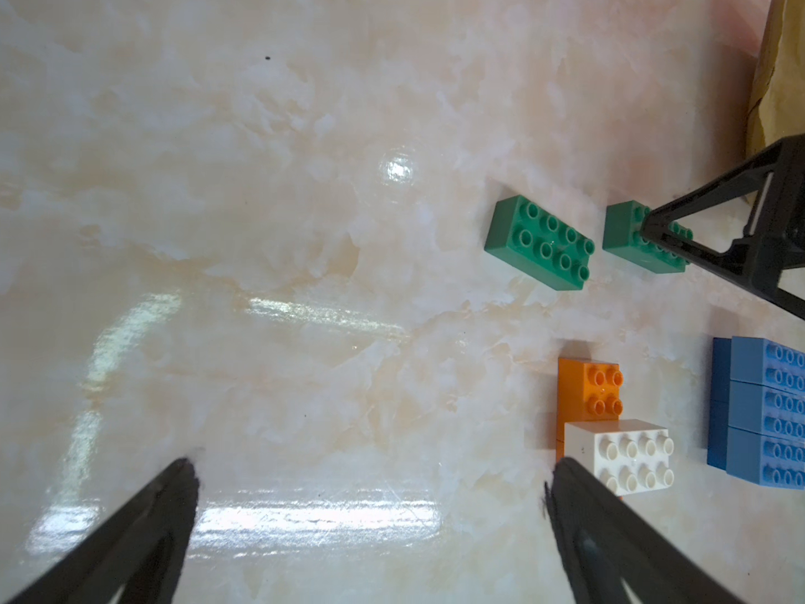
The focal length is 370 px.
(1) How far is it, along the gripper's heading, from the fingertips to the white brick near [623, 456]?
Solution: Measured along the approach axis, the fingertips are short of the white brick near [623, 456] by 0.075 meters.
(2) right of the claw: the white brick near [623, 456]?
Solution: yes
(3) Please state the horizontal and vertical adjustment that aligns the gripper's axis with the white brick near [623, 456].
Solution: The in-plane displacement from the gripper axis to the white brick near [623, 456] amounts to 0.135 meters to the right and 0.092 meters down.
